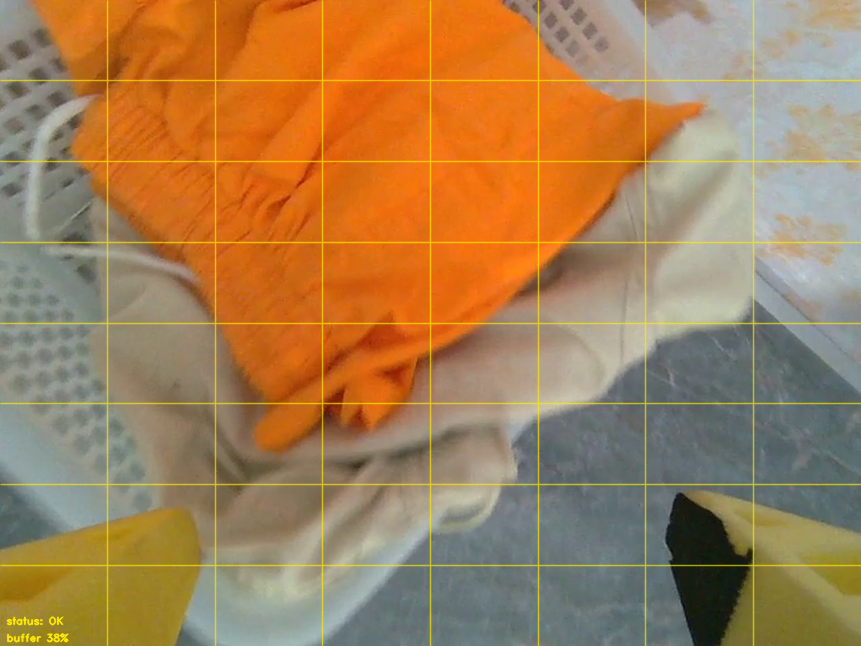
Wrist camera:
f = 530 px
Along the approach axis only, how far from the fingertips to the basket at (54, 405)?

9.4 centimeters

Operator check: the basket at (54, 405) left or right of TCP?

left

